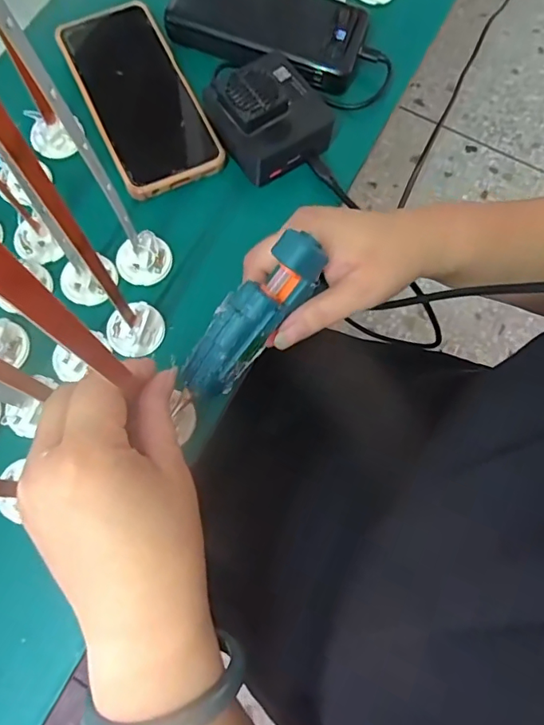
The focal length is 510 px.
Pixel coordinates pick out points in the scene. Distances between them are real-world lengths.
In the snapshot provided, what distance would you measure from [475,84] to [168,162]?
1.256 metres

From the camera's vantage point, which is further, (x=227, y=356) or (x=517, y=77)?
(x=517, y=77)

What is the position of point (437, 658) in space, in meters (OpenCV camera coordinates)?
(0.058, 0.103, 0.177)

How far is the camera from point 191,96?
0.395 m

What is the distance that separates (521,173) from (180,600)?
1.356 meters

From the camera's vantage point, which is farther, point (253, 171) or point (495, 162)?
point (495, 162)

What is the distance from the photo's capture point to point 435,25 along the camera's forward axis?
44.9 cm

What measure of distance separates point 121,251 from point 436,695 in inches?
12.36

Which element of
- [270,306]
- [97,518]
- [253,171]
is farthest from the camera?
[253,171]

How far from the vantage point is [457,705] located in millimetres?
165

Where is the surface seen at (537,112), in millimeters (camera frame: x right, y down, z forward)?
(676, -639, 1302)

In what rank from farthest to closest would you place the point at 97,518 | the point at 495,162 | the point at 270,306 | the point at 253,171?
the point at 495,162 → the point at 253,171 → the point at 270,306 → the point at 97,518

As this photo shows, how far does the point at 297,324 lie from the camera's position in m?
0.303

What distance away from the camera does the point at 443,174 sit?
4.120ft

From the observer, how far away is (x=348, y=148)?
408 mm

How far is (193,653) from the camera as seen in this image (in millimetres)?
209

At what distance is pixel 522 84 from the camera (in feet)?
4.349

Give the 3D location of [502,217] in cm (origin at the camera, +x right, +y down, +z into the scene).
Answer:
(15.9, -10.0, 35.2)

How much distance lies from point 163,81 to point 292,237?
21.6cm

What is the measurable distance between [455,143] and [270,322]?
120.9 centimetres

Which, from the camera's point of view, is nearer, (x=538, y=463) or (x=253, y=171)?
(x=538, y=463)

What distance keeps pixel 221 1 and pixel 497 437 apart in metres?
0.396

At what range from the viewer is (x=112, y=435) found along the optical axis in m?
0.207
